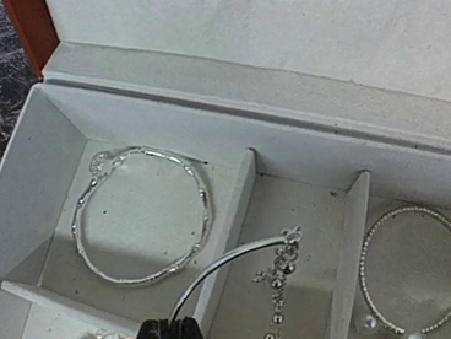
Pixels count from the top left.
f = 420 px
Input: Does the jewelry at pixel (107, 161) stretch wider than 10 cm? Answer yes or no.
Output: no
Input: Camera-to-divider at pixel (357, 200) range? [centimetres] Roughly is fine. Tell me briefly.
Output: Maybe 15 cm.
